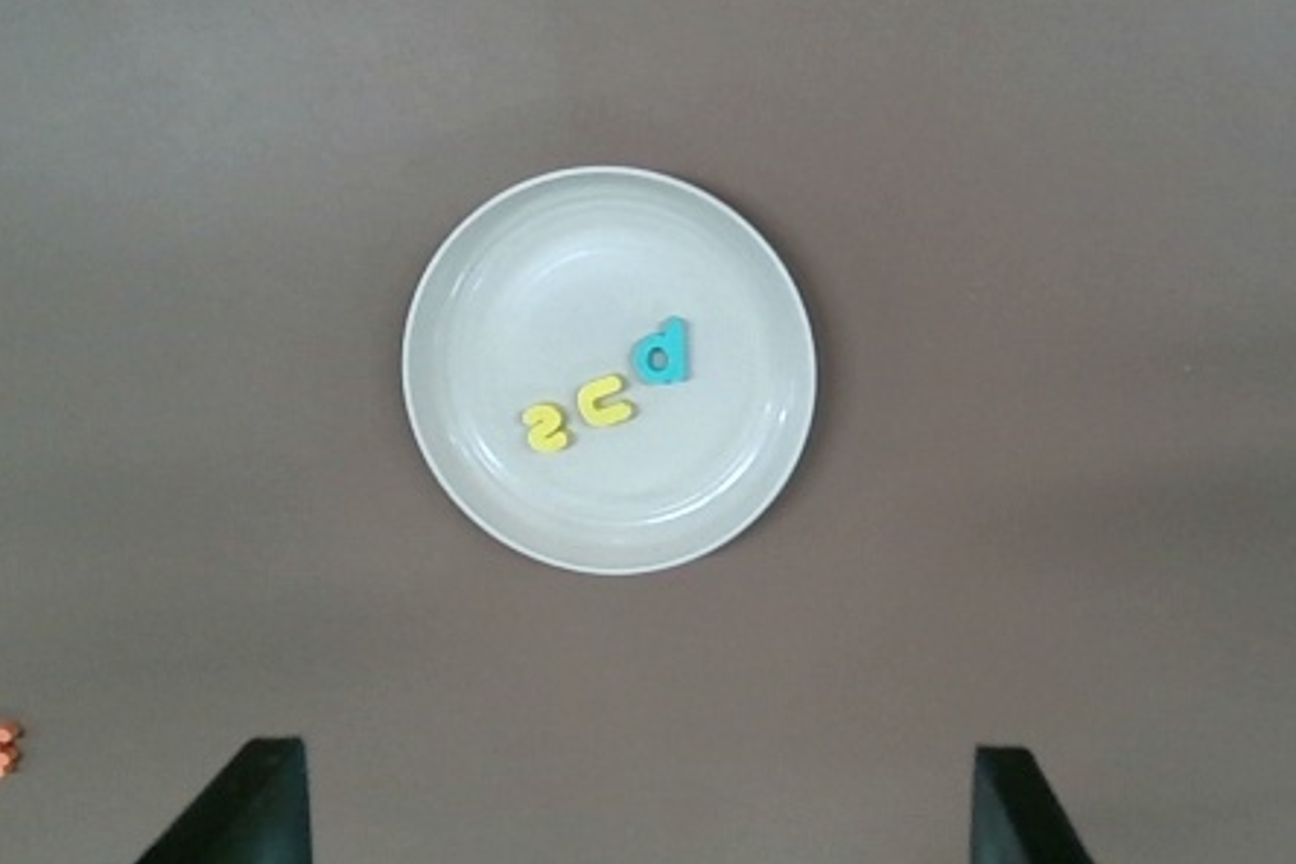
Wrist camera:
For a 10 inches opening, is the plate narrow enough?
Answer: yes
